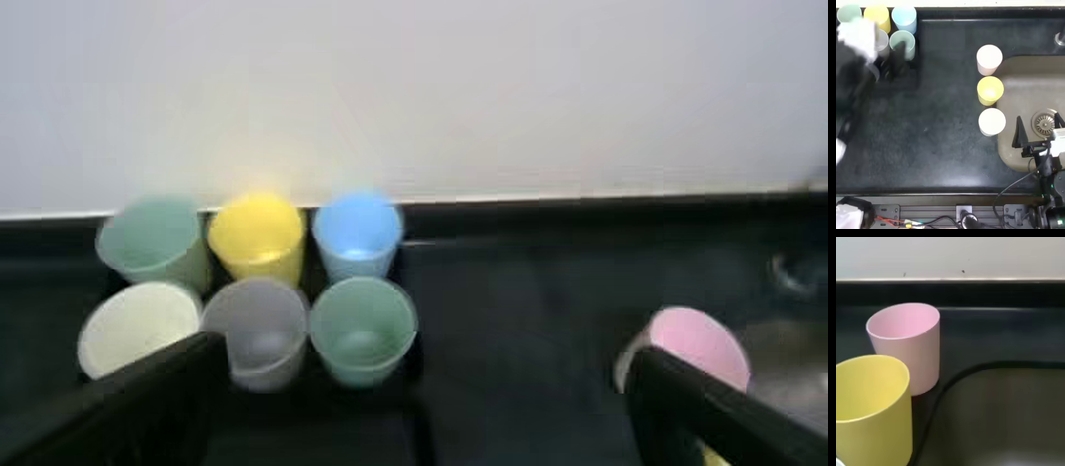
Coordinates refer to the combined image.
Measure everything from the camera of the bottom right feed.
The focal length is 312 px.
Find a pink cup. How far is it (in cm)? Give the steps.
Pixel: (904, 343)
Endpoints: (874, 349), (940, 349)
Span in the image = 940 − 874 = 66 px
Actual span ≈ 6.6 cm
Distance = focal length × actual span ÷ span in the image = 312 × 6.6 ÷ 66 = 31.2 cm
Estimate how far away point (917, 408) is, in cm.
31.1
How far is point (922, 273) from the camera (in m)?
0.510
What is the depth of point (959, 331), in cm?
43.5
